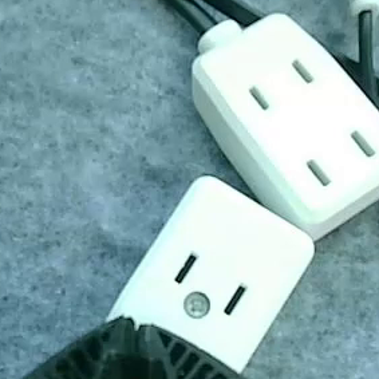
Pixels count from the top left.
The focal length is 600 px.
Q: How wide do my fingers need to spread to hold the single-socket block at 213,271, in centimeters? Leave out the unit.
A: 2.7
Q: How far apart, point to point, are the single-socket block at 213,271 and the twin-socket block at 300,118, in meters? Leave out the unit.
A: 0.039
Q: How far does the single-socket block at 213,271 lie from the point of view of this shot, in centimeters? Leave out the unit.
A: 11.6
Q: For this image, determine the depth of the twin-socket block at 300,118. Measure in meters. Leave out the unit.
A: 0.128
